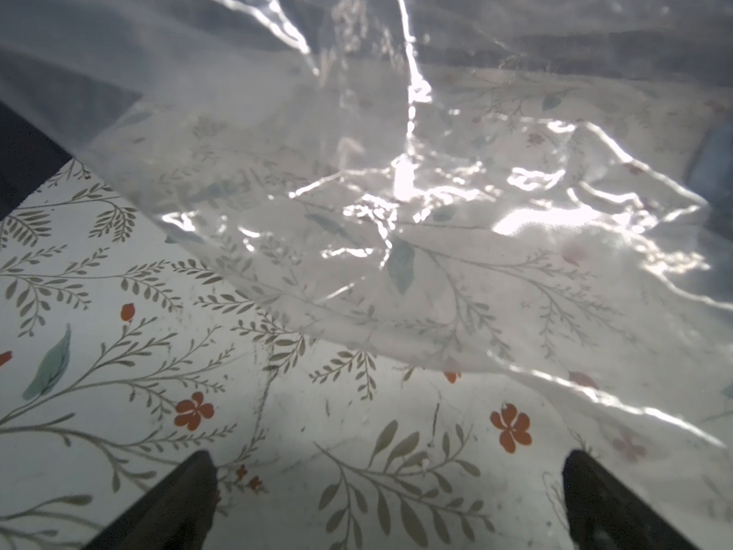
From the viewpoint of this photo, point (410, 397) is 147 mm away.
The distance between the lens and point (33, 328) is 173 mm.
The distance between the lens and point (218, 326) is 170 mm.
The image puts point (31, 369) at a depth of 160 mm.
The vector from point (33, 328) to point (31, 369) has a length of 22 mm.
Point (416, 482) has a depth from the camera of 129 mm.
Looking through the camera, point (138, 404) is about 150 mm away.
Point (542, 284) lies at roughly 179 mm from the camera.
